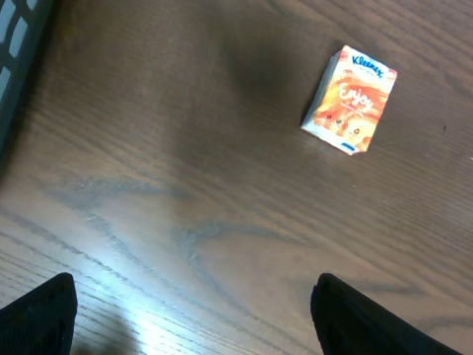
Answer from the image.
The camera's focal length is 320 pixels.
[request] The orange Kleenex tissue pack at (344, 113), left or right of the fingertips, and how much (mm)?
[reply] Probably 119 mm right.
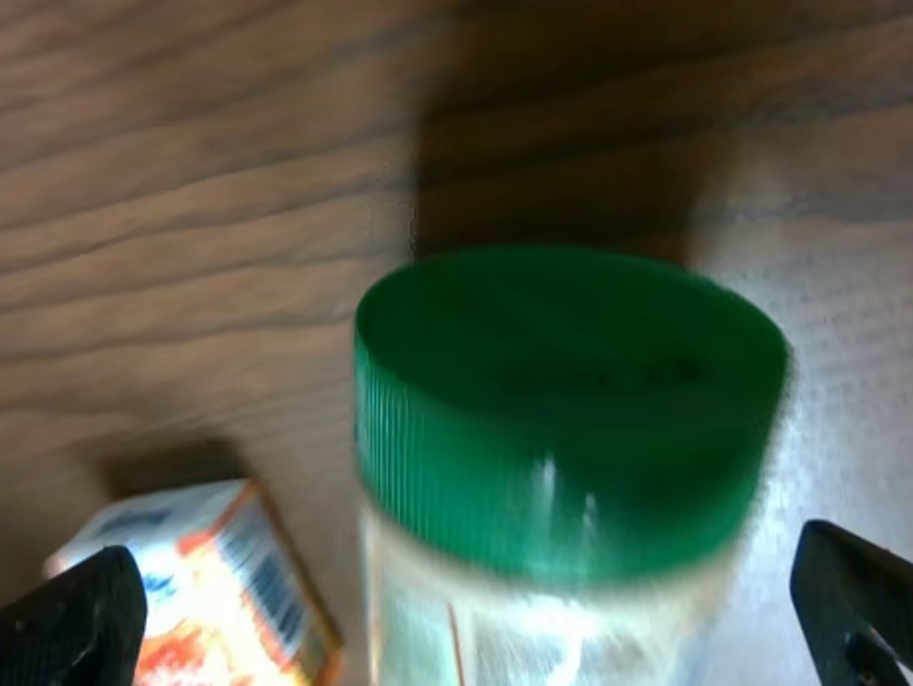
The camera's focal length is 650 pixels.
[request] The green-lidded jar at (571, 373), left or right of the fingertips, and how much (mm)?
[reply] Probably 17 mm right.
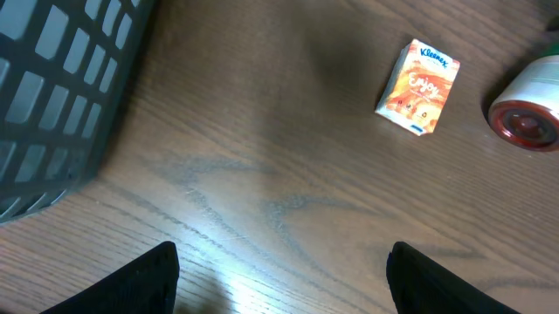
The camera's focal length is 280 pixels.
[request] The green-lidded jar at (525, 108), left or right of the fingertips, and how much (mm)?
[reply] Probably 207 mm right.
